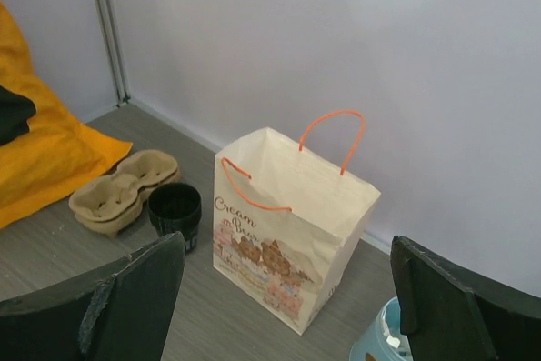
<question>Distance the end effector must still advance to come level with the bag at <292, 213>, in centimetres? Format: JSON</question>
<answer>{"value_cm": 19.2}</answer>
